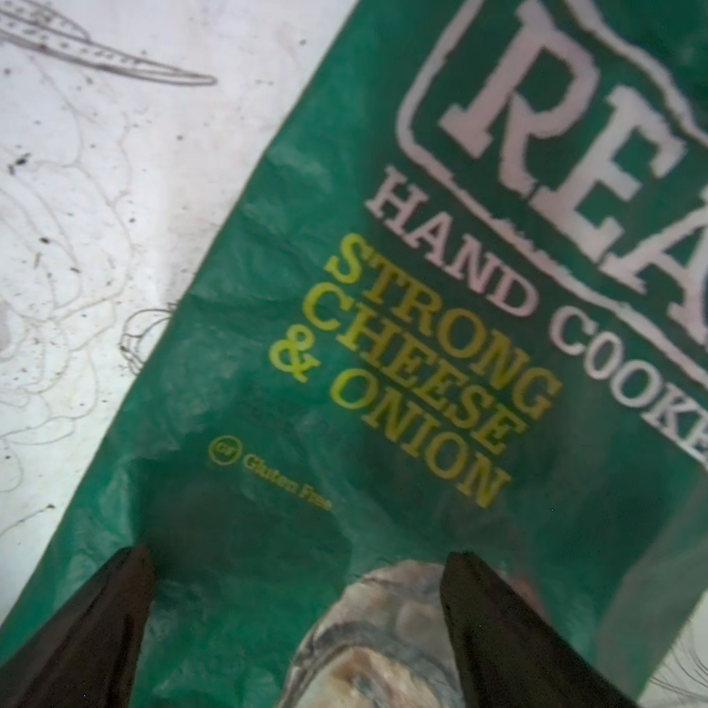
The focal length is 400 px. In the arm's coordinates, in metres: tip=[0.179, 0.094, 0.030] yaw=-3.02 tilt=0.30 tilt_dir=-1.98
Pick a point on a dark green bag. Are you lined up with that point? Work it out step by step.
Dark green bag: at (524, 337)
Where the gripper would land: (294, 541)
Error right in the image ≈ 0.060 m
Error up in the image ≈ 0.050 m
Image right, in the arm's axes = (cos(yaw), sin(yaw)) = (cos(-3.02), sin(-3.02)) = (-0.993, -0.121)
Image up, in the arm's axes = (-sin(yaw), cos(yaw)) = (0.121, -0.993)
Move = error right * image right + error up * image up = 0.060 * (-0.993, -0.121) + 0.050 * (0.121, -0.993) = (-0.054, -0.057) m
Target = tip + move = (0.179, 0.094) + (-0.054, -0.057) = (0.125, 0.037) m
Distance to move = sqrt((-0.054)^2 + (-0.057)^2) = 0.079 m
Lined up (within 0.02 m)? 0.079 >= 0.02, so no
